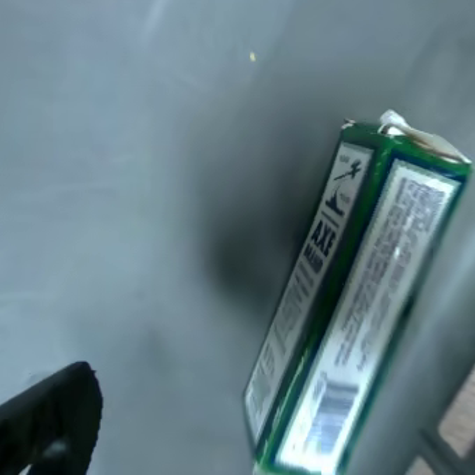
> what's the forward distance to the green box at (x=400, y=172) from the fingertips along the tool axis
approximately 2.6 centimetres
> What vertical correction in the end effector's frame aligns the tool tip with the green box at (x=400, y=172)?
3.8 centimetres up
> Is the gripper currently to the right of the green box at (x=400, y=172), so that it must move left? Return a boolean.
false
